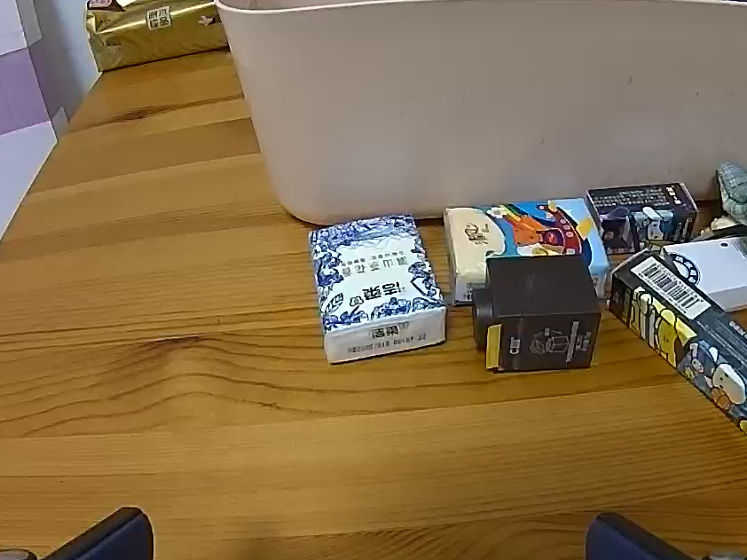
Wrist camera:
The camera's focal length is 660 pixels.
How wide does the hand have to open to take the blue-white tissue pack? Answer: about 4.7 centimeters
Find the true width of the dark small box near (536, 309). Answer: about 4.6 centimeters
What's the camera depth reading for the blue-white tissue pack? Answer: about 25.6 centimeters
Judging from the image, how far is the dark small box near (536, 309) from the gold packet near (151, 12)? Answer: about 43.0 centimeters
What distance is the dark small box near (536, 309) from the camera at? Answer: about 23.2 centimeters
